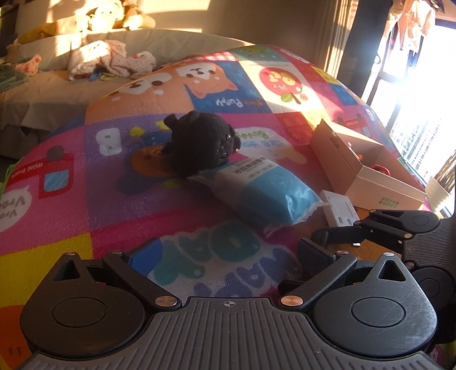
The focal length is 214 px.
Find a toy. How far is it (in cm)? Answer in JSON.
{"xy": [199, 145], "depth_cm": 22.7}
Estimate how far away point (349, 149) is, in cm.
28.8
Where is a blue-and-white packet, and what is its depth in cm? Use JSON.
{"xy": [259, 190], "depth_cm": 19.4}
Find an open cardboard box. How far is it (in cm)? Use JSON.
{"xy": [378, 173], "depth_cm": 25.2}
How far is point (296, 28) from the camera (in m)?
1.081
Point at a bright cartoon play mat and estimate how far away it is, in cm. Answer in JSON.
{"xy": [119, 205], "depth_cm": 19.3}
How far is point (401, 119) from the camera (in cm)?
210.1
